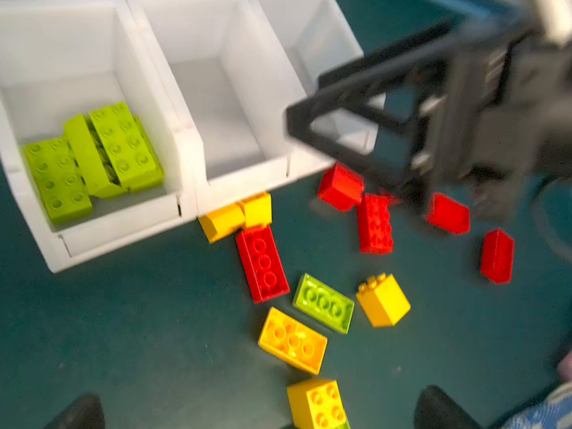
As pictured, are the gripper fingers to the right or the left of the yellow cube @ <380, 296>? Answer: Left
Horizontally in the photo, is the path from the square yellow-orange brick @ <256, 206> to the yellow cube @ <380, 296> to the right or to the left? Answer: Right
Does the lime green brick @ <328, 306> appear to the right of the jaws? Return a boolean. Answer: True
